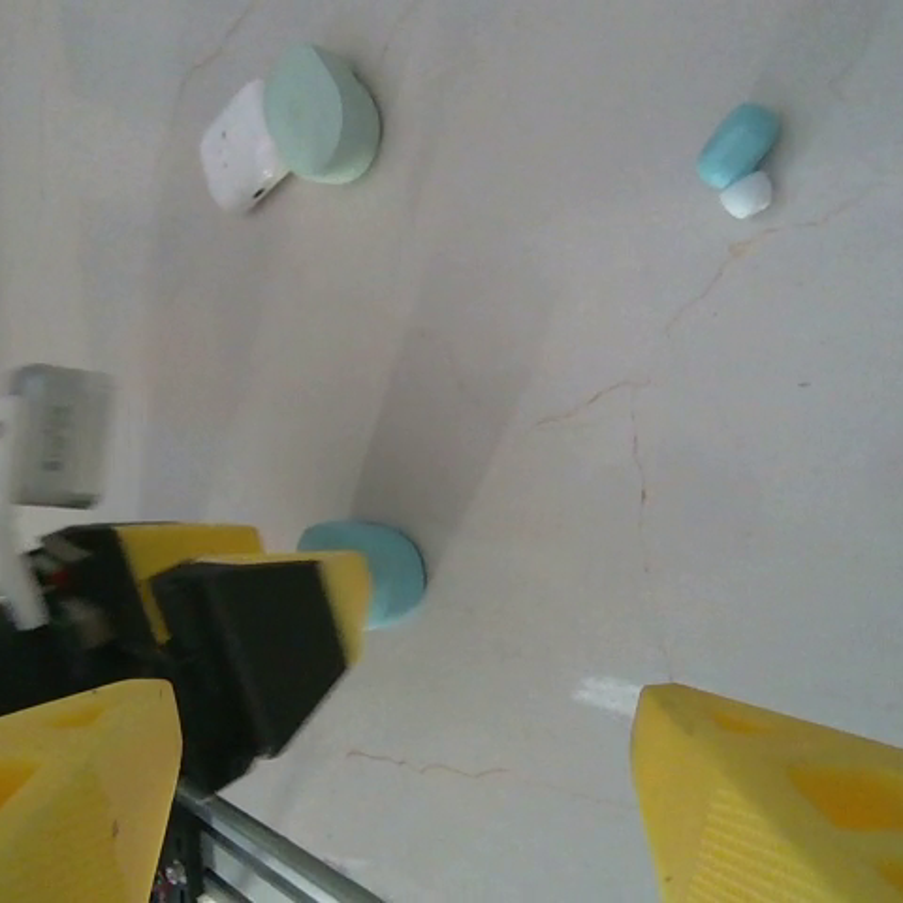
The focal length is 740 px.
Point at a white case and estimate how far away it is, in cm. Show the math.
Pixel: (234, 151)
Edge pixels: (227, 106), (254, 206)
Size in pixels = √((254 - 227)² + (206 - 106)²) = 104 px
Actual size ≈ 4.5 cm
Distance = focal length · actual size / size in pixels = 740 · 4.5 / 104 = 32.0 cm
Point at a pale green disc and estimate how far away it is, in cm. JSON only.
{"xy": [324, 113], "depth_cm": 28.2}
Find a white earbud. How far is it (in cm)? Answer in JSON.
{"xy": [747, 192], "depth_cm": 19.2}
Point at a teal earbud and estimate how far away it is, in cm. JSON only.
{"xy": [738, 142], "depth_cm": 18.7}
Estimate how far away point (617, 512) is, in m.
0.235
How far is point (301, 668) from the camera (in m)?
0.227
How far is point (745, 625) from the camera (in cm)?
20.9
